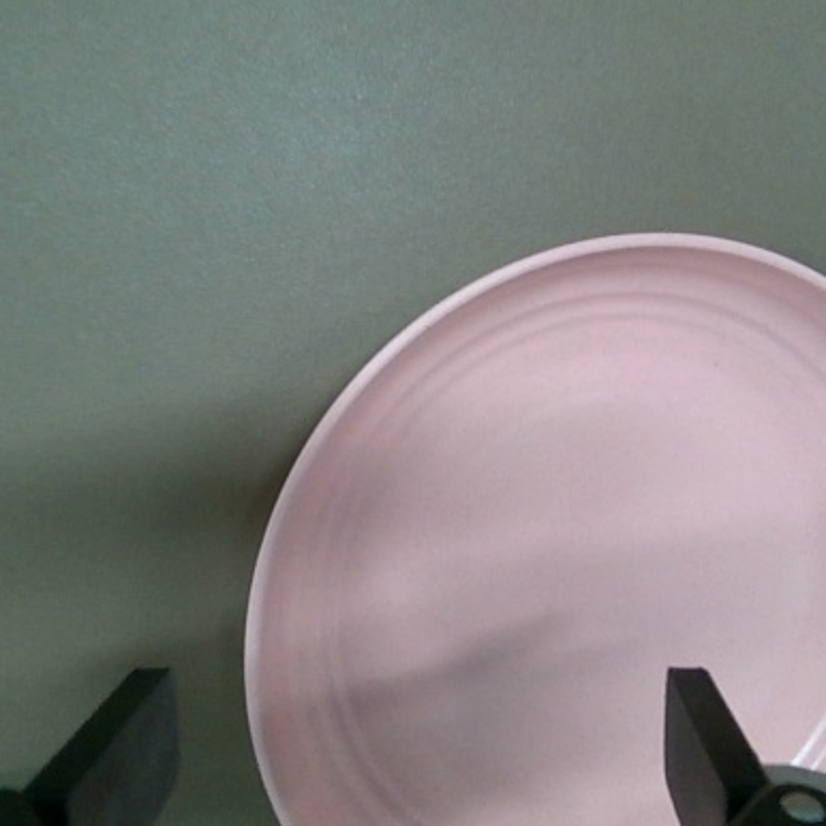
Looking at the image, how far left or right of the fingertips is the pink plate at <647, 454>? Maybe 6cm to the right.
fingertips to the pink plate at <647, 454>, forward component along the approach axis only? Approx. 6cm.
